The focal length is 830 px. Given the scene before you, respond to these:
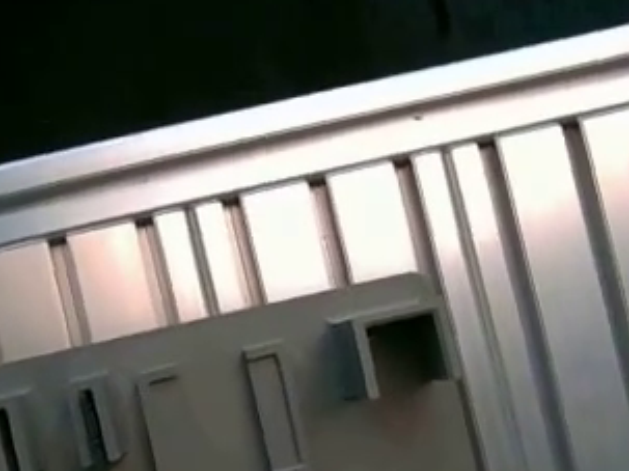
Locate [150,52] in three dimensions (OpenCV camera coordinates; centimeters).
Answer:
(-24.0, -26.4, 121.8)

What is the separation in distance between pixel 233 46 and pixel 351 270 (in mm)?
922

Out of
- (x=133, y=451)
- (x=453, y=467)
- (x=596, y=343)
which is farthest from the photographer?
(x=596, y=343)

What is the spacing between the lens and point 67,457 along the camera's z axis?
33.7cm

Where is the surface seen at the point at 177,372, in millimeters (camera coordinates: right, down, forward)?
(-58, 58, 341)

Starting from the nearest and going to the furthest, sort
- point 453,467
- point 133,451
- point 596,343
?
point 133,451
point 453,467
point 596,343

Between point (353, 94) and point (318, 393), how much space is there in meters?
0.135

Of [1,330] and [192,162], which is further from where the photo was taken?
[192,162]

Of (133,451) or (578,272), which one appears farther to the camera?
(578,272)

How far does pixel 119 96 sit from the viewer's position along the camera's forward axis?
3.937 feet

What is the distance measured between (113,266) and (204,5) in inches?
37.53

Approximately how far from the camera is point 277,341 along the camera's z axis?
1.165ft

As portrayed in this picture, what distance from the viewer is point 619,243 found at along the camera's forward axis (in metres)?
0.398

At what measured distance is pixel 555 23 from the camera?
1.322 meters

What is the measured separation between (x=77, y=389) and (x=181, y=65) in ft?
3.137

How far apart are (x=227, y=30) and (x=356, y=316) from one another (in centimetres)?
98.3

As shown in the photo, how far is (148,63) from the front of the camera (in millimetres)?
1215

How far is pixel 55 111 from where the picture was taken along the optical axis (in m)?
1.181

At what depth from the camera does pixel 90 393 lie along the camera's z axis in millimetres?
329

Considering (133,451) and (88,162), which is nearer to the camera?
(133,451)

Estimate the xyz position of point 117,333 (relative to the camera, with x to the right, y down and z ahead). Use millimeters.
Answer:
(-87, 43, 354)

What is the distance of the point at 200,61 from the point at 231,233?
90.1cm

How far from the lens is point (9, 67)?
1182 millimetres
